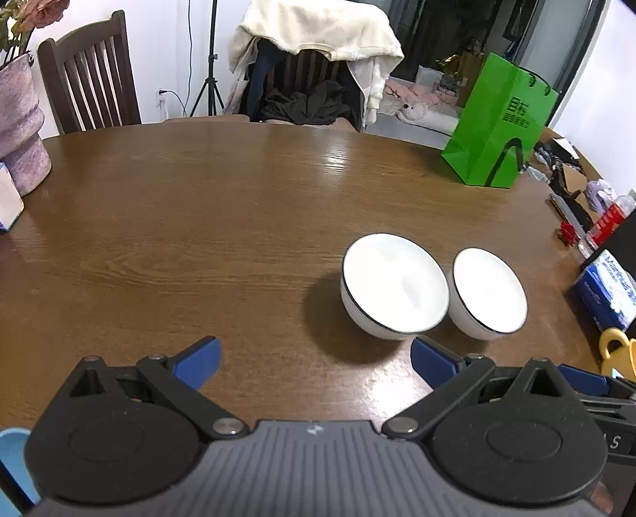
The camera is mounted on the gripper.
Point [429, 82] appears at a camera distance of 3.10 m.
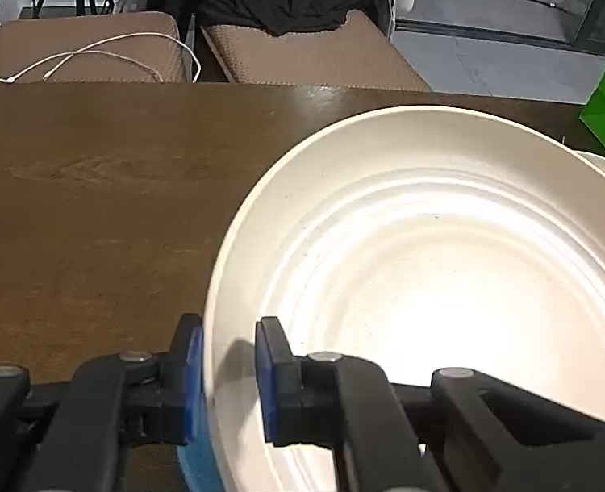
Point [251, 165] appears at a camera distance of 0.52 m.
